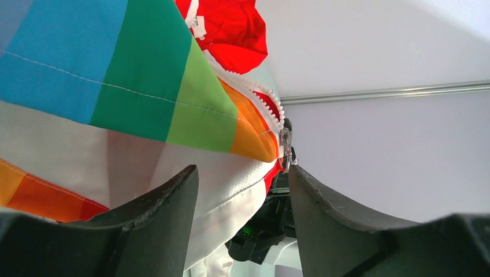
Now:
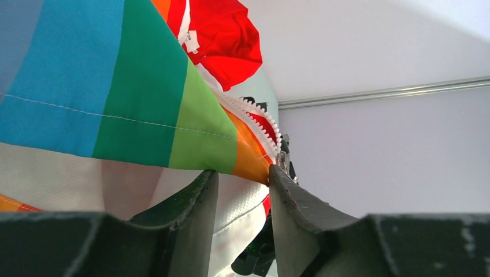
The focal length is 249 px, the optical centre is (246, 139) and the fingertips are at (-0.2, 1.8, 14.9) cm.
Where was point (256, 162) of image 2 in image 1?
[257, 139]
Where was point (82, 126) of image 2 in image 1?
[82, 92]
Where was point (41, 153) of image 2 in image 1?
[47, 123]
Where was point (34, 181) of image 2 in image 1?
[39, 152]
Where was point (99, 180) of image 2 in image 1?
[105, 156]
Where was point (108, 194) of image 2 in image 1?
[113, 170]
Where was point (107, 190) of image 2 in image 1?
[112, 166]
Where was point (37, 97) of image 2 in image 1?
[37, 57]
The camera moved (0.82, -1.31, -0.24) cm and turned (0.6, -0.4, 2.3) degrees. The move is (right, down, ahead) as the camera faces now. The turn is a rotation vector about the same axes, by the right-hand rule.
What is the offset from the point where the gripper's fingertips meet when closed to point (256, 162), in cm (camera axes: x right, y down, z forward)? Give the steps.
In image 1: (257, 139)
Lens distortion: small
Corrected for the turn = (257, 139) rotated by (-0.6, 0.4, -2.3) degrees = (259, 141)
Disparity in y = 141 - 162 = -21 px
Pixels from centre = 141 - 139 = 2 px
Depth = (focal length * move down - pixels from centre * move ahead) / disparity = (249 * (-1.31) - 2 * (-0.24)) / (-21) = (-326.19 - (-0.48)) / (-21) = -325.71 / (-21) = 15.5 cm
Right of the camera = (x - centre x) * depth / focal length = (256 - 246) * 15.5 / 249 = 0.6 cm
Down from the camera = (y - centre y) * depth / focal length = (162 - 139) * 15.5 / 249 = 1.4 cm
Offset = (right, down, depth) - fingertips = (0.6, 1.4, 15.5) - (-0.2, 1.8, 14.9) = (0.8, -0.4, 0.6) cm
Between the fingers? maybe
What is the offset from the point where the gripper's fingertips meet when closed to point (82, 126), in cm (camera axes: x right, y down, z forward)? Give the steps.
In image 1: (82, 92)
Lens distortion: small
Corrected for the turn = (82, 92) rotated by (-0.6, 0.4, -2.3) degrees = (83, 101)
Disparity in y = 101 - 126 = -25 px
Pixels from centre = 101 - 139 = -38 px
Depth = (focal length * move down - pixels from centre * move ahead) / disparity = (249 * (-1.31) - (-38) * (-0.24)) / (-25) = (-326.19 - 9.12) / (-25) = -335.31 / (-25) = 13.4 cm
Right of the camera = (x - centre x) * depth / focal length = (82 - 246) * 13.4 / 249 = -8.8 cm
Down from the camera = (y - centre y) * depth / focal length = (126 - 139) * 13.4 / 249 = -0.7 cm
Offset = (right, down, depth) - fingertips = (-8.8, -0.7, 13.4) - (-0.2, 1.8, 14.9) = (-8.6, -2.5, -1.5) cm
Between the fingers? no
